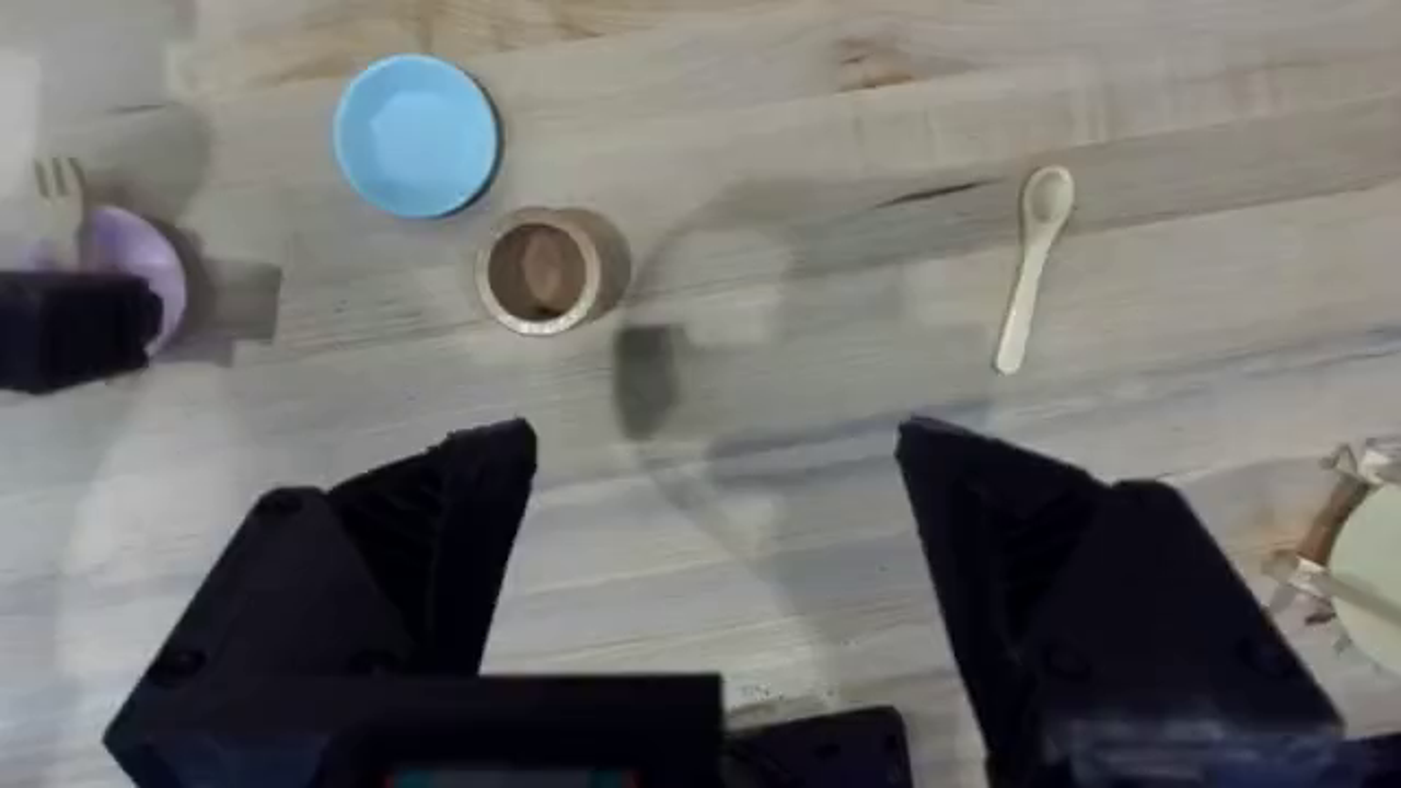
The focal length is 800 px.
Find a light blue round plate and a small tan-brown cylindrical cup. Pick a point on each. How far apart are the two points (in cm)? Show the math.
Light blue round plate: at (417, 132), depth ≈ 40.2 cm
Small tan-brown cylindrical cup: at (552, 259), depth ≈ 38.0 cm
Difference in the image plane ≈ 9.9 cm
Depth difference = 40.2 - 38.0 = 2.2 cm
Straight-line distance = sqrt(difference in the image plane^2 + depth difference^2) = sqrt(9.9^2 + 2.2^2) = 10.1 cm
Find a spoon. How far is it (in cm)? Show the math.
Position in the image: (1047, 193)
Edge pixels: (1022, 365), (1052, 168)
Span in the image = sqrt((1052 - 1022)^2 + (365 - 168)^2) = 199 px
Physical span ≈ 10.4 cm
Distance from the camera = focal length * physical span / span in the image = 800 * 10.4 / 199 = 41.8 cm
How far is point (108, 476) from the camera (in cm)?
42.0
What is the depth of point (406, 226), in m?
0.411
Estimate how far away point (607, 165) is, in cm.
41.2
